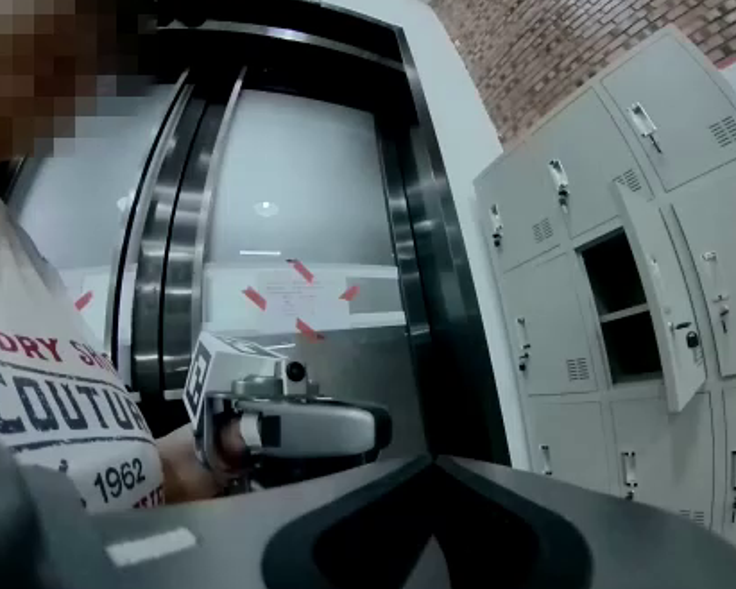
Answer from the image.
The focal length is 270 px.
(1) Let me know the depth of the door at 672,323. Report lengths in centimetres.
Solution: From where the picture was taken, the door at 672,323 is about 27.2 centimetres away.
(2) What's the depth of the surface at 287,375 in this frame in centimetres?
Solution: Looking through the camera, the surface at 287,375 is about 21.4 centimetres away.
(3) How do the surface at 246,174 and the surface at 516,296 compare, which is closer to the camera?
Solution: Of the two, the surface at 246,174 and the surface at 516,296, the one nearest the camera is the surface at 516,296.
